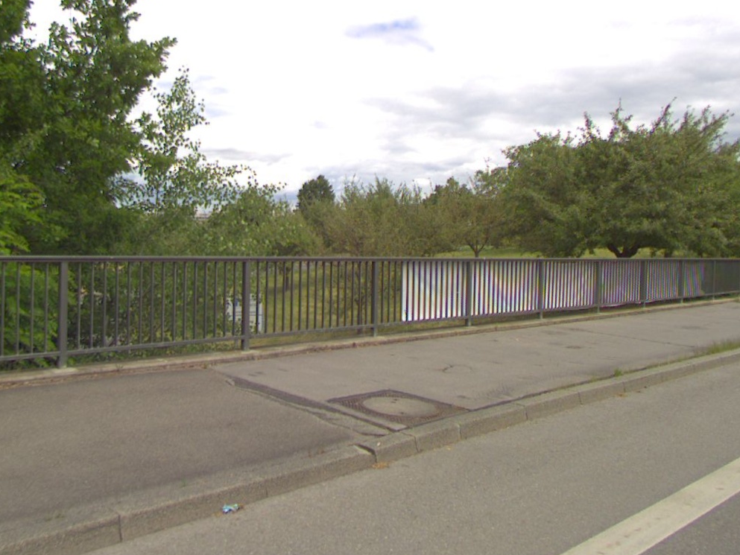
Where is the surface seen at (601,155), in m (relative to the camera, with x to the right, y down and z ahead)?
(8.39, -4.40, 28.98)

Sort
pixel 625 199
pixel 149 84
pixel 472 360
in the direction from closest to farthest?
1. pixel 472 360
2. pixel 149 84
3. pixel 625 199

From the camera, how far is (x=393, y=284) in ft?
32.8

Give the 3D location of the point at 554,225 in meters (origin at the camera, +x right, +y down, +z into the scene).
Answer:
(6.31, -1.79, 27.28)

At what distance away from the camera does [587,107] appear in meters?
27.4

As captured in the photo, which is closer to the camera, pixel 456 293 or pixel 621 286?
pixel 456 293

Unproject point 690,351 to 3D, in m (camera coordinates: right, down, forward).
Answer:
(3.93, 0.87, 10.12)

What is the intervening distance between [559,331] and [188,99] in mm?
6450

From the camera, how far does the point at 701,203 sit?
2676 centimetres

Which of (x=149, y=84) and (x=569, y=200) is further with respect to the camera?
(x=569, y=200)

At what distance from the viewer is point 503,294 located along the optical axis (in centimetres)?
1233

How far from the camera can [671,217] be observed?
24.1 meters

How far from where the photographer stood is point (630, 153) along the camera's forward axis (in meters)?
27.6

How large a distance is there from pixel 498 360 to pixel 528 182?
21973 millimetres

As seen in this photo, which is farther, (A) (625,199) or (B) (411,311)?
(A) (625,199)

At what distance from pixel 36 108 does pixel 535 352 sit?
6.53m

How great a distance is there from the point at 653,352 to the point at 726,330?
142 inches

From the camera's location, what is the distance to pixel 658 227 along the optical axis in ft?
84.4

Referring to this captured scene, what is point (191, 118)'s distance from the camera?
1028 cm

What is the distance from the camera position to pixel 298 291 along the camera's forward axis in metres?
50.8

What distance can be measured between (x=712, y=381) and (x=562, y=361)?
5.16ft

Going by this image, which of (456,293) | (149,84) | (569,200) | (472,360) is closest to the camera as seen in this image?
(472,360)

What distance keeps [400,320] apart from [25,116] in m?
5.39
